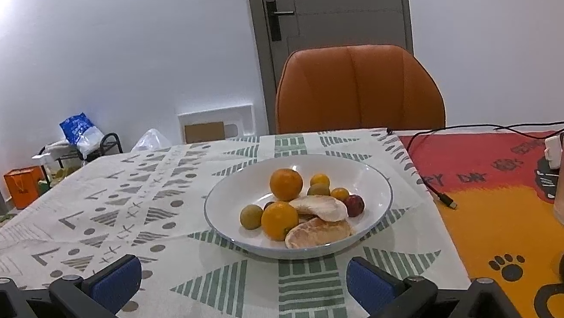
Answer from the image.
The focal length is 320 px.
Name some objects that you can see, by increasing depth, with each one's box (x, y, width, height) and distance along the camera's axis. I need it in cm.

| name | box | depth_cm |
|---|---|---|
| bread slice | [285, 217, 69, 32] | 30.5 |
| orange fruit | [261, 202, 38, 39] | 31.8 |
| dark red fruit | [344, 195, 21, 22] | 33.7 |
| green round fruit | [239, 205, 24, 25] | 35.2 |
| orange fruit | [331, 188, 19, 14] | 35.9 |
| green round fruit | [307, 183, 24, 13] | 37.4 |
| white plate | [204, 155, 189, 104] | 37.7 |
| orange fruit | [270, 168, 33, 34] | 38.8 |
| orange fruit | [310, 173, 20, 14] | 39.6 |
| brown leather chair | [276, 45, 169, 88] | 83.1 |
| blue plastic bag | [59, 113, 45, 44] | 191.6 |
| orange box | [4, 166, 39, 44] | 222.6 |

